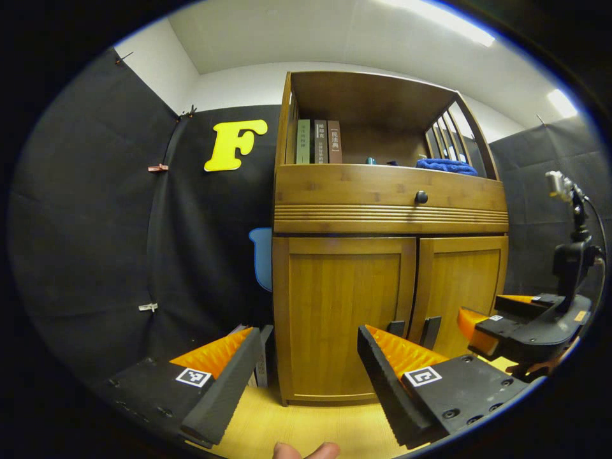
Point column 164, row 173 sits 76.9 cm from the camera.
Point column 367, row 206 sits 35.4 cm from the camera.
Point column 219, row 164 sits 80.6 cm from the camera.
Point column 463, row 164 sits 39.7 cm from the camera.
